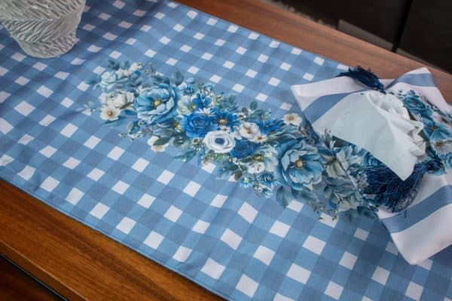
Need to know how long the blue tassel located at x=396, y=185 is before moving on. (in cm) No need to be exact.
About 10cm.

Tell me how wide the blue tassel located at x=396, y=185 is. (in cm) No need to be exact.
About 6cm.

From the camera, how far is the white fabric bundle located at x=390, y=149 (cm)? No need to be exact.
About 92cm.

